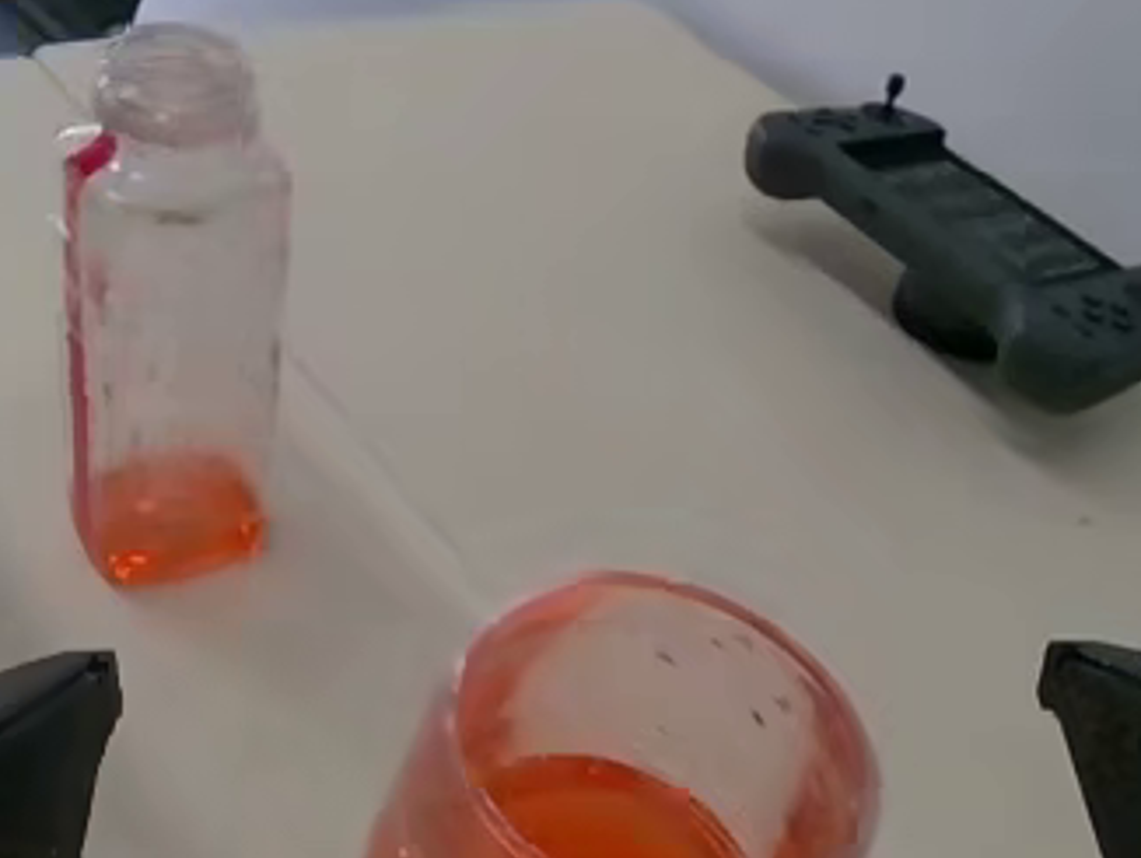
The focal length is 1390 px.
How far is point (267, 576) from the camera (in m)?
0.43
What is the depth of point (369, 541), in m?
0.45
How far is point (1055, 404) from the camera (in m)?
0.53
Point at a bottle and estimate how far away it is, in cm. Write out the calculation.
Pixel: (173, 180)
Edges: (68, 306), (281, 306)
Size in pixels = 281 - 68 = 213 px
Physical size ≈ 5.5 cm
Depth = focal length × physical size / size in pixels = 1390 × 5.5 / 213 = 35.9 cm
